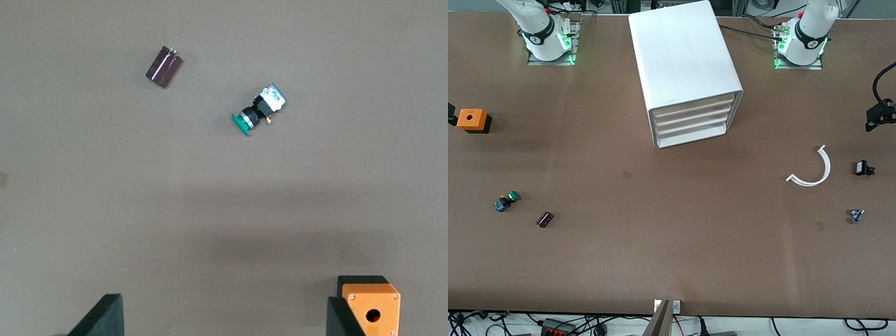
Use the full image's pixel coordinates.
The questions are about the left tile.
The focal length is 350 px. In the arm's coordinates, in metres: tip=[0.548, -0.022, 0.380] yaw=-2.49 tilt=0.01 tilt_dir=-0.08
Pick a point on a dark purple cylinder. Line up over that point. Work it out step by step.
Dark purple cylinder: pixel (163, 67)
Going straight down, the gripper lands at: (243, 189)
Offset right in the image ≈ -0.110 m
Offset up in the image ≈ 0.181 m
Image right, in the arm's axes = (cos(yaw), sin(yaw)) = (cos(-2.49), sin(-2.49)) = (-0.795, -0.606)
Image up, in the arm's axes = (-sin(yaw), cos(yaw)) = (0.606, -0.795)
Move = offset right × image right + offset up × image up = -0.110 × (-0.795, -0.606) + 0.181 × (0.606, -0.795) = (0.197, -0.077) m
Goal = tip + move = (0.548, -0.022) + (0.197, -0.077) = (0.745, -0.099) m
Distance to move = √(0.197² + (-0.077)²) = 0.212 m
Already lined up (within 0.02 m)? 0.212 ≥ 0.02, so no
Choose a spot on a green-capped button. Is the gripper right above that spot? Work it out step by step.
Green-capped button: pixel (258, 111)
Going straight down, the gripper lands at: (243, 189)
Offset right in the image ≈ 0.024 m
Offset up in the image ≈ 0.116 m
Image right, in the arm's axes = (cos(yaw), sin(yaw)) = (cos(-2.49), sin(-2.49)) = (-0.795, -0.606)
Image up, in the arm's axes = (-sin(yaw), cos(yaw)) = (0.606, -0.795)
Move = offset right × image right + offset up × image up = 0.024 × (-0.795, -0.606) + 0.116 × (0.606, -0.795) = (0.051, -0.107) m
Goal = tip + move = (0.548, -0.022) + (0.051, -0.107) = (0.599, -0.129) m
Distance to move = √(0.051² + (-0.107)²) = 0.119 m
Lined up (within 0.02 m)? 0.119 ≥ 0.02, so no
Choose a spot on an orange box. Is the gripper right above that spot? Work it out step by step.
Orange box: pixel (372, 307)
Going straight down, the gripper lands at: (243, 189)
Offset right in the image ≈ 0.187 m
Offset up in the image ≈ -0.172 m
Image right, in the arm's axes = (cos(yaw), sin(yaw)) = (cos(-2.49), sin(-2.49)) = (-0.795, -0.606)
Image up, in the arm's axes = (-sin(yaw), cos(yaw)) = (0.606, -0.795)
Move = offset right × image right + offset up × image up = 0.187 × (-0.795, -0.606) + (-0.172) × (0.606, -0.795) = (-0.253, 0.023) m
Goal = tip + move = (0.548, -0.022) + (-0.253, 0.023) = (0.295, 0.001) m
Distance to move = √((-0.253)² + 0.023²) = 0.254 m
Lined up (within 0.02 m)? 0.254 ≥ 0.02, so no
